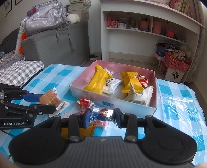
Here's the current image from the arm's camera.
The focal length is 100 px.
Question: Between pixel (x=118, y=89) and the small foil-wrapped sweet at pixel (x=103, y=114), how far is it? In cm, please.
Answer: 20.9 cm

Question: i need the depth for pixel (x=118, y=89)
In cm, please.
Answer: 32.7 cm

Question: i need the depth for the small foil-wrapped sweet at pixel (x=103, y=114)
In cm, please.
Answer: 12.7 cm

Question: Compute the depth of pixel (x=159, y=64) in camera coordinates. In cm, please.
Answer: 106.4 cm

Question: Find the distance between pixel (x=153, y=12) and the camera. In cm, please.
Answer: 51.2 cm

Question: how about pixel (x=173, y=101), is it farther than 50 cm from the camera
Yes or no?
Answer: No

